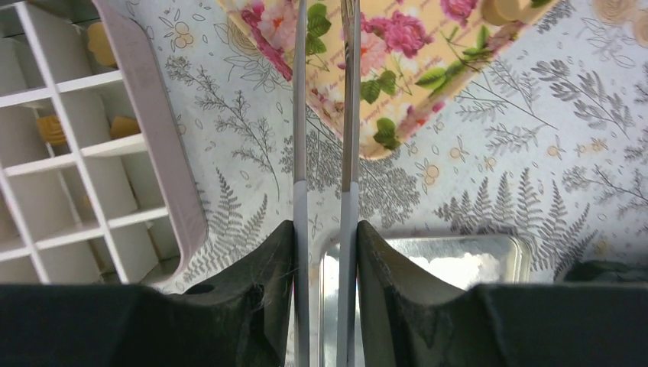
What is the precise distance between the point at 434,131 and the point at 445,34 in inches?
2.91

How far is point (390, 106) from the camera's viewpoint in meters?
0.259

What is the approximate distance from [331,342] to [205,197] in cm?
16.8

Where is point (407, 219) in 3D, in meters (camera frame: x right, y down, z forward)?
(0.069, 0.028, 0.282)

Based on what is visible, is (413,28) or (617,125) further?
(617,125)

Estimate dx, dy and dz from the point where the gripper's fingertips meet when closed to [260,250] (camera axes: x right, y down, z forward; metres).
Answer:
(-0.021, 0.002, -0.043)

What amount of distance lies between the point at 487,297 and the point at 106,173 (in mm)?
248

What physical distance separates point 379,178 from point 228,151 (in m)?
0.122

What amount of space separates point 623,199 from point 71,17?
0.464m

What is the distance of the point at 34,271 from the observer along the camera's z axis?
0.251 meters

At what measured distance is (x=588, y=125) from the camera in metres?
0.282

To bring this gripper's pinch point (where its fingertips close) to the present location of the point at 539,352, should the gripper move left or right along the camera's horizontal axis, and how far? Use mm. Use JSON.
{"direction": "right", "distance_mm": 20}

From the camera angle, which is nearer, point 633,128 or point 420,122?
point 420,122

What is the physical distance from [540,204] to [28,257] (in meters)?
0.420

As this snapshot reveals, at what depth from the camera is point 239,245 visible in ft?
0.892

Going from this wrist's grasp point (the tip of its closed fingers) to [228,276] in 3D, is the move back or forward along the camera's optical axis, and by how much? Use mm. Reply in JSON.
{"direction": "back", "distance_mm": 65}

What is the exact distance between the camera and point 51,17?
0.202 meters

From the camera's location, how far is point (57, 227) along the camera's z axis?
0.225m

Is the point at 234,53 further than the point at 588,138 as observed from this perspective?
No

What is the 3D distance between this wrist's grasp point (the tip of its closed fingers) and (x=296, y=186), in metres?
0.025

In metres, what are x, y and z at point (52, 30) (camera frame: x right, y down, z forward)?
(-0.168, -0.095, 0.200)

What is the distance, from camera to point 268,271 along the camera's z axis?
3.45 inches

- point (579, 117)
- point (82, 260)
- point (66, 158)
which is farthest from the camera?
point (579, 117)

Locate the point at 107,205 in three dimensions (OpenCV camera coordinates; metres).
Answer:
(-0.141, 0.012, 0.210)

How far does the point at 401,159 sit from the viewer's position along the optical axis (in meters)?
0.271

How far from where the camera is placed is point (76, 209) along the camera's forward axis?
0.819 ft

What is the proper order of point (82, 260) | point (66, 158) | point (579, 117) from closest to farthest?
point (66, 158), point (82, 260), point (579, 117)
